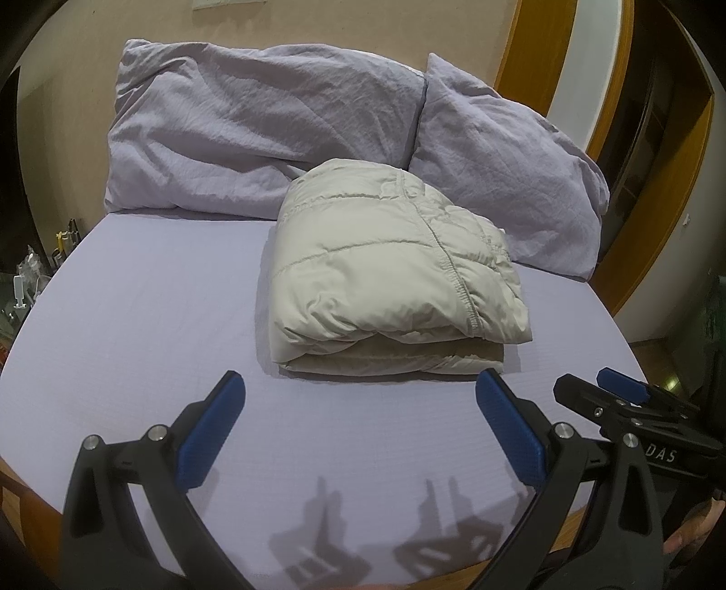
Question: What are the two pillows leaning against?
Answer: The two pillows are leaning against the wall at the back of the bed.

Question: What's the distance from my viewpoint to the bed sheet near <135, 317>?
Answer: Depth: 9.8 inches.

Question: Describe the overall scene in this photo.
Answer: A folded, puffy cream-coloured quilted item rests on a bed with a pale lavender sheet, and two matching pillows stand behind it. Dark gripper jaws with blue pads reach in from the bottom, with part of another gripper at the right. Wooden door frames or trim are visible at the upper right, and some small clutter sits at the left edge.

Question: how far between point <351, 379> and point <208, 197>
Answer: Approximately 14.4 inches.

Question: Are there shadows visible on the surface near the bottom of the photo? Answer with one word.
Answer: Yes

Question: Find the depth of point <208, 197>.
Answer: Close to 15.3 inches.

